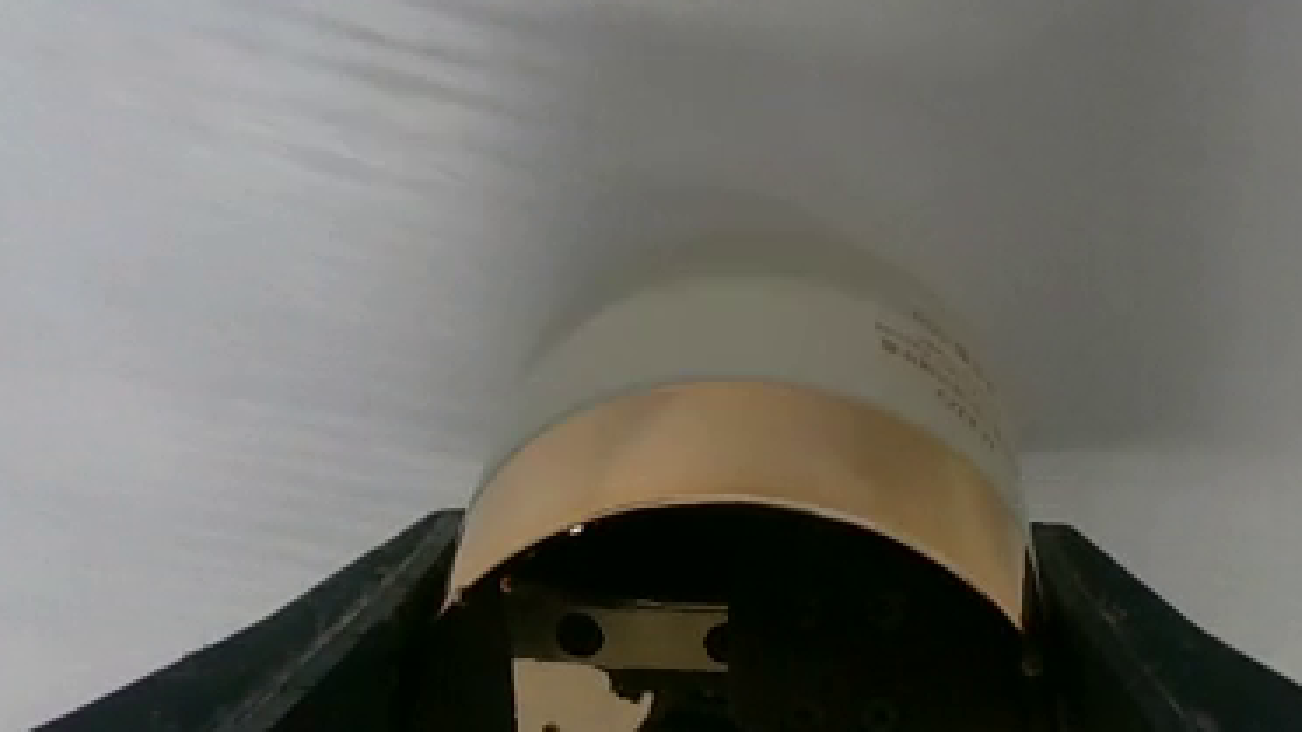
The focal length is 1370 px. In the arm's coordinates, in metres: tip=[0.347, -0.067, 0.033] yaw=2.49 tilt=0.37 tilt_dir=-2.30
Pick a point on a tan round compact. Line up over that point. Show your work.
Tan round compact: at (754, 702)
Spot straight below the gripper: (753, 546)
Error right in the image ≈ 0.000 m
Error up in the image ≈ 0.008 m (measured in the arm's xy plane; from this camera angle, the point appears below the landing spot)
Image right, in the arm's axes = (cos(yaw), sin(yaw)) = (cos(2.49), sin(2.49)) = (-0.795, 0.606)
Image up, in the arm's axes = (-sin(yaw), cos(yaw)) = (-0.606, -0.795)
Move = error right × image right + error up × image up = 0.000 × (-0.795, 0.606) + 0.008 × (-0.606, -0.795) = (-0.005, -0.006) m
Goal = tip + move = (0.347, -0.067) + (-0.005, -0.006) = (0.342, -0.073) m
Length of the move = √((-0.005)² + (-0.006)²) = 0.008 m
Already lined up (within 0.02 m)? 0.008 < 0.02, so yes
